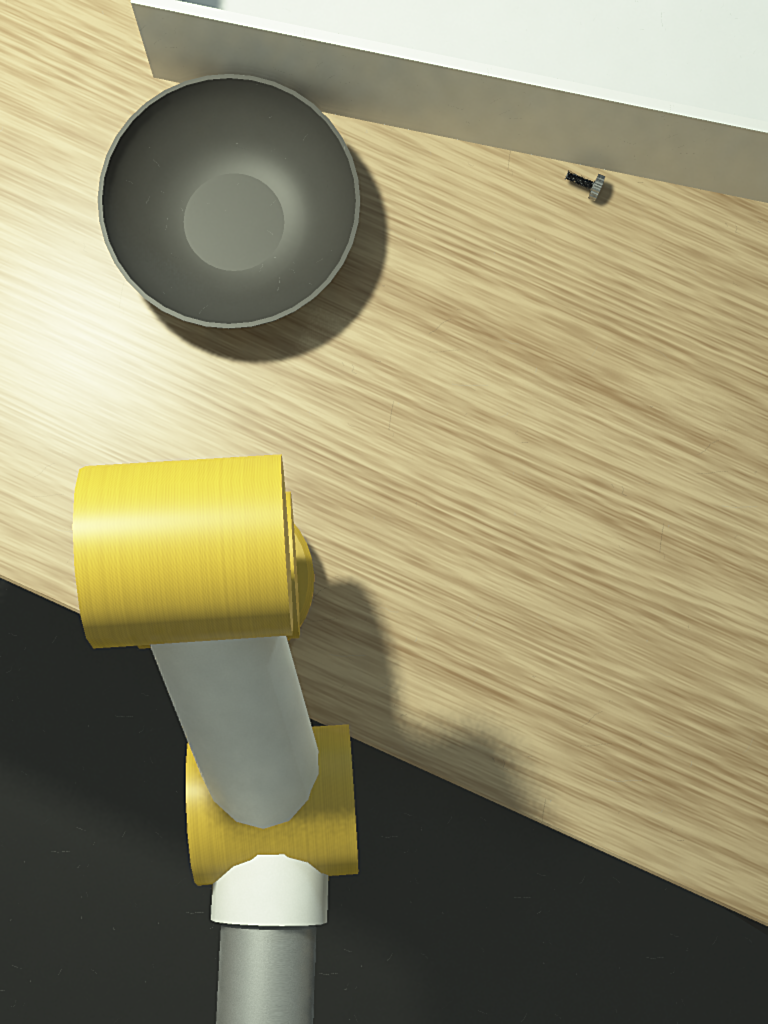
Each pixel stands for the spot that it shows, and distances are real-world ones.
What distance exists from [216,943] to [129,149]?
41.37 inches

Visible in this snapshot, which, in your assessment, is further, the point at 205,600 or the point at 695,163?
the point at 695,163

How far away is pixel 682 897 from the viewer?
174.0 cm

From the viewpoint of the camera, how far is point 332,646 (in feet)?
3.31

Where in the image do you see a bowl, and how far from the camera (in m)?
(228,201), 1.035 m

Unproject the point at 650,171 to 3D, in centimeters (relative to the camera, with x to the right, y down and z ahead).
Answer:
(19.4, -24.8, 103.9)

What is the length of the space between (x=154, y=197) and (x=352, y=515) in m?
0.27

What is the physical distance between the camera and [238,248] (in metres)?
1.03

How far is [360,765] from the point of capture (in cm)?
174.3

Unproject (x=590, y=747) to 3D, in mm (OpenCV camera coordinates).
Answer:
(146, 166, 1007)

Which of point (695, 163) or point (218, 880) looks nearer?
point (218, 880)

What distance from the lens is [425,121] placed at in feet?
3.37

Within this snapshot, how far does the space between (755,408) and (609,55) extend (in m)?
0.28

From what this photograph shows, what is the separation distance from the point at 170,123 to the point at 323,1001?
1.11 metres

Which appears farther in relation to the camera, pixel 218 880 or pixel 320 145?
pixel 320 145

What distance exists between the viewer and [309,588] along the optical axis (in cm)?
97.8

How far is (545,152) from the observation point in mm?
1042

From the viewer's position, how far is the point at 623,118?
957 mm
